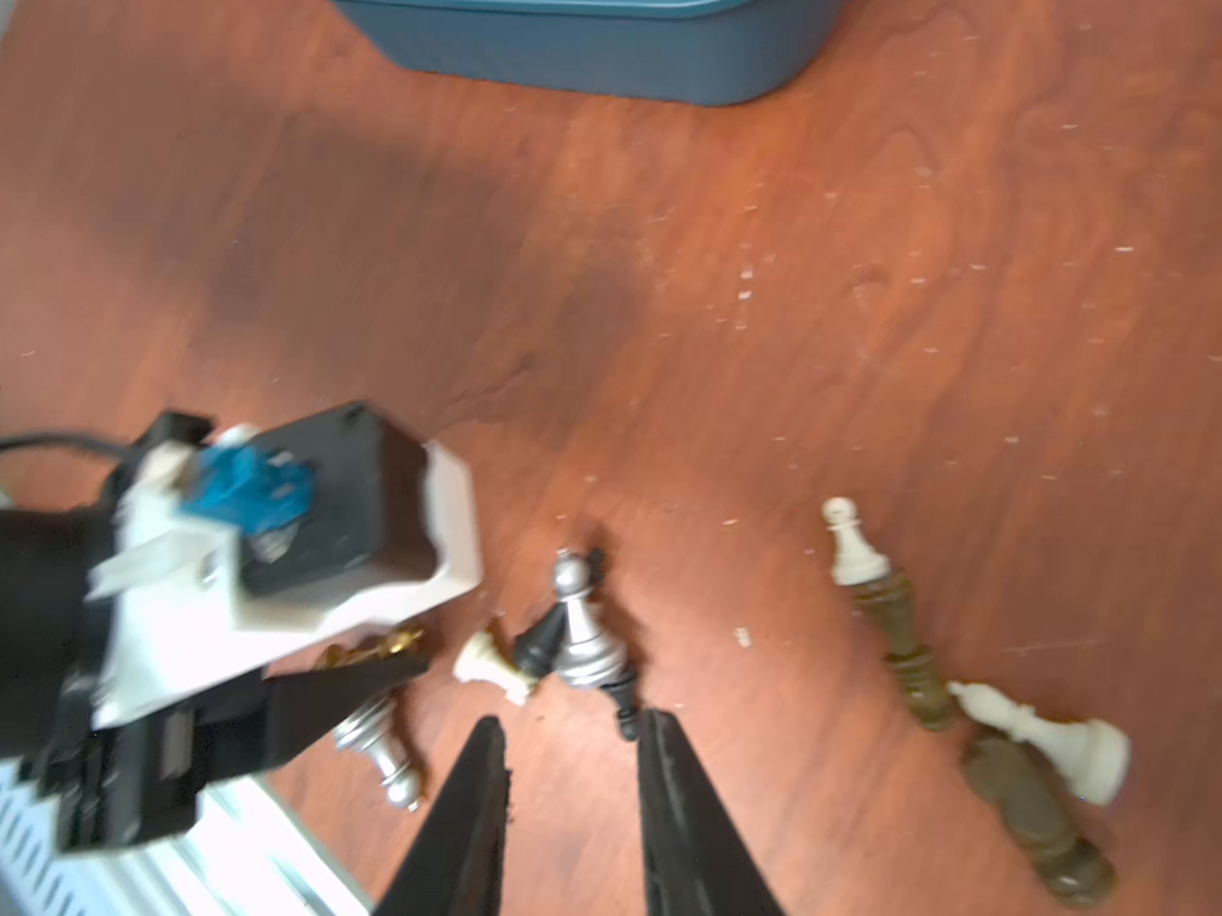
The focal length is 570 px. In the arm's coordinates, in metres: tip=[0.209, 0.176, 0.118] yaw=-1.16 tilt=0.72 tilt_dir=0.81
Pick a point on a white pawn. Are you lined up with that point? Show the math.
White pawn: at (860, 562)
Spot straight below the gripper: (688, 644)
Error right in the picture ≈ 0.055 m
Error up in the picture ≈ 0.026 m
Picture right, in the arm's axes = (cos(yaw), sin(yaw)) = (cos(-1.16), sin(-1.16)) = (0.399, -0.917)
Picture up, in the arm's axes = (-sin(yaw), cos(yaw)) = (0.917, 0.399)
Move = error right · picture right + error up · picture up = 0.055 · (0.399, -0.917) + 0.026 · (0.917, 0.399) = (0.046, -0.040) m
Goal = tip + move = (0.209, 0.176) + (0.046, -0.040) = (0.255, 0.136) m
Length of the move = √(0.046² + (-0.040)²) = 0.061 m
Lined up (within 0.02 m)? 0.061 ≥ 0.02, so no
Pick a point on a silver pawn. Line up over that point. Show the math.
Silver pawn: at (366, 736)
Spot straight below the gripper: (688, 644)
Error right in the picture ≈ -0.126 m
Error up in the picture ≈ -0.039 m
Picture right, in the arm's axes = (cos(yaw), sin(yaw)) = (cos(-1.16), sin(-1.16)) = (0.399, -0.917)
Picture up, in the arm's axes = (-sin(yaw), cos(yaw)) = (0.917, 0.399)
Move = error right · picture right + error up · picture up = -0.126 · (0.399, -0.917) + (-0.039) · (0.917, 0.399) = (-0.086, 0.100) m
Goal = tip + move = (0.209, 0.176) + (-0.086, 0.100) = (0.123, 0.276) m
Length of the move = √((-0.086)² + 0.100²) = 0.132 m
Already lined up (within 0.02 m)? 0.132 ≥ 0.02, so no
